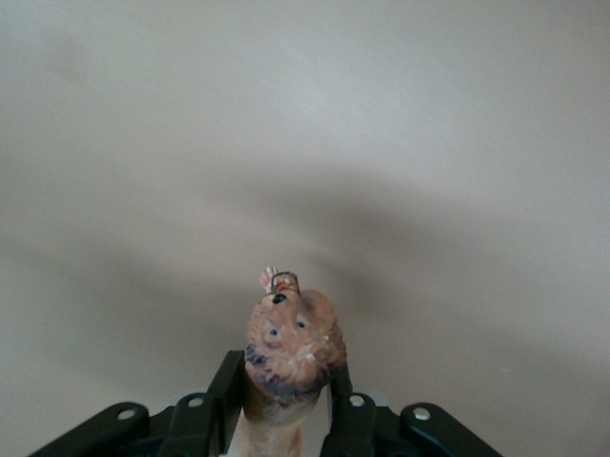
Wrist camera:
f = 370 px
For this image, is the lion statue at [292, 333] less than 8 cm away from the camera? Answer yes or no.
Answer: No
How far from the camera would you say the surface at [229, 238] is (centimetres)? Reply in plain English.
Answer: The distance from the camera to the surface at [229, 238] is 29.3 cm.
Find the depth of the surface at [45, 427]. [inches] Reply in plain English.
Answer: The surface at [45, 427] is at a depth of 14.3 in.
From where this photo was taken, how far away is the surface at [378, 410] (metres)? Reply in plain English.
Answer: The surface at [378, 410] appears at a camera distance of 0.120 m.
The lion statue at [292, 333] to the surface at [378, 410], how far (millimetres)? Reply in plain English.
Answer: In the real scene, the lion statue at [292, 333] and the surface at [378, 410] are separated by 38 mm, point to point.
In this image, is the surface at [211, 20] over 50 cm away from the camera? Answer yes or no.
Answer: No
